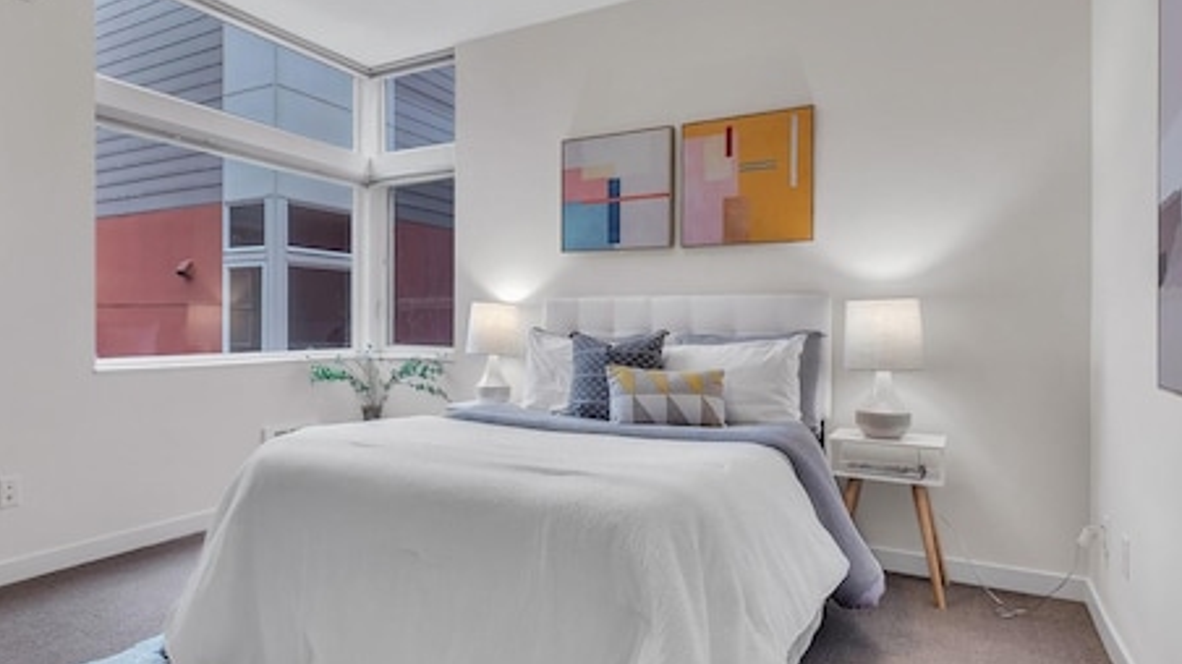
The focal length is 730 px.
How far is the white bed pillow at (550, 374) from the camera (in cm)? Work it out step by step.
Edge pixels: (550, 331), (543, 411)
Actual size ≈ 37.0 cm
Size in pixels = sqrt((550 - 543)^2 + (411 - 331)^2) = 80 px
Distance from the camera = focal length * actual size / size in pixels = 730 * 37.0 / 80 = 337.6 cm
